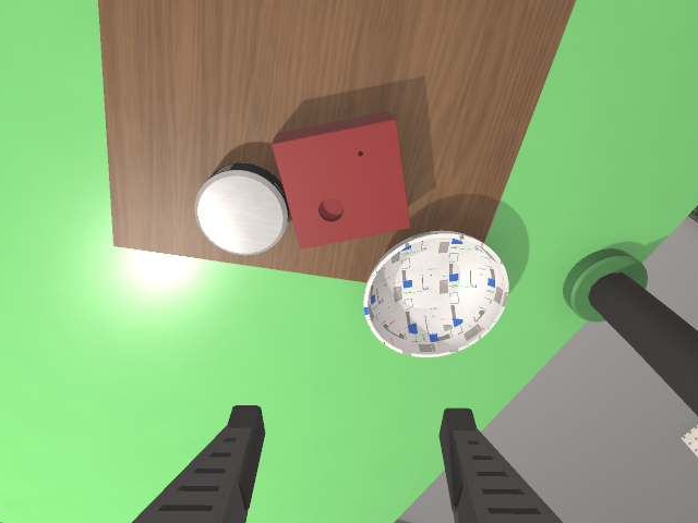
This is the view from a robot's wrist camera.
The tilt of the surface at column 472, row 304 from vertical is 50 degrees.
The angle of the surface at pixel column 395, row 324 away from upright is 46 degrees.
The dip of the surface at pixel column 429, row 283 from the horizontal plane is 0 degrees.
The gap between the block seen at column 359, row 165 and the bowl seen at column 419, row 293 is 13mm.
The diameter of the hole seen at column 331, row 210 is 23mm.
